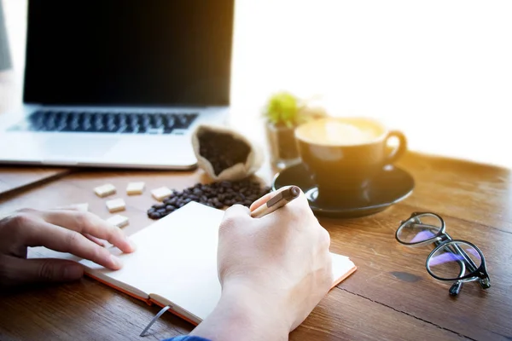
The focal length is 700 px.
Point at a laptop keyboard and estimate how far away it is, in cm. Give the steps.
Pixel: (107, 122)
Opposite edges: (11, 129), (192, 122)
Size in pixels = sqrt((192 - 11)**2 + (129 - 122)**2) = 181 px
Actual size ~ 25.0 cm
Depth = focal length * actual size / size in pixels = 700 * 25.0 / 181 = 96.7 cm
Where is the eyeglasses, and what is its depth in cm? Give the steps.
Pixel: (445, 251)
Opposite edges: (405, 220), (488, 287)
Size in pixels = sqrt((488 - 405)**2 + (287 - 220)**2) = 107 px
Actual size ~ 10.0 cm
Depth = focal length * actual size / size in pixels = 700 * 10.0 / 107 = 65.4 cm
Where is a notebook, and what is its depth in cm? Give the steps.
Pixel: (175, 263)
Opposite edges: (29, 256), (349, 261)
Size in pixels = sqrt((349 - 29)**2 + (261 - 256)**2) = 320 px
Actual size ~ 29.6 cm
Depth = focal length * actual size / size in pixels = 700 * 29.6 / 320 = 64.8 cm
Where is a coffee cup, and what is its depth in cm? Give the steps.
Pixel: (346, 155)
Opposite edges: (304, 164), (406, 143)
Size in pixels = sqrt((406 - 304)**2 + (164 - 143)**2) = 104 px
Actual size ~ 11.3 cm
Depth = focal length * actual size / size in pixels = 700 * 11.3 / 104 = 76.1 cm
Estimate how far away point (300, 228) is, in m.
0.600
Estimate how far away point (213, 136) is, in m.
0.819
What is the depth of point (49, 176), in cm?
84.5
